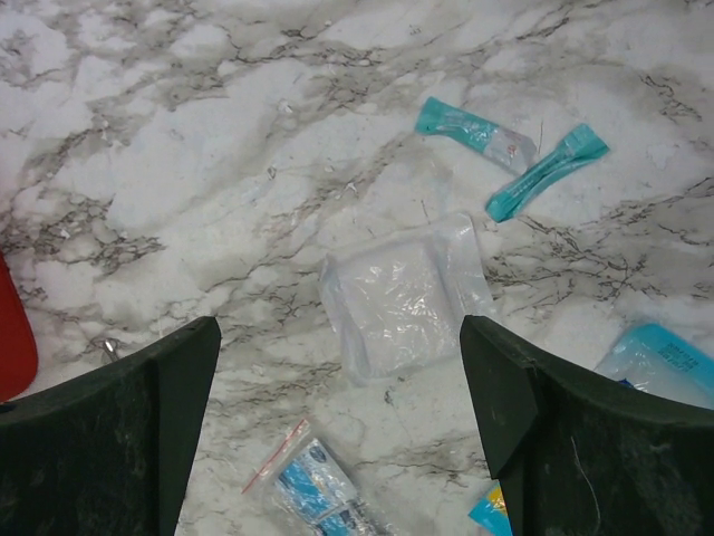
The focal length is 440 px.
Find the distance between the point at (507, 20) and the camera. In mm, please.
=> 262 mm
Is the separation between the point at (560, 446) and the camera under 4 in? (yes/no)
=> yes
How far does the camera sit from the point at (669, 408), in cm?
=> 7.0 cm
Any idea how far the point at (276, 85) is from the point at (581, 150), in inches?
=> 7.9 in
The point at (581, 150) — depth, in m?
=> 0.260 m
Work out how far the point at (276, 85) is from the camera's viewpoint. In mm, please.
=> 297 mm
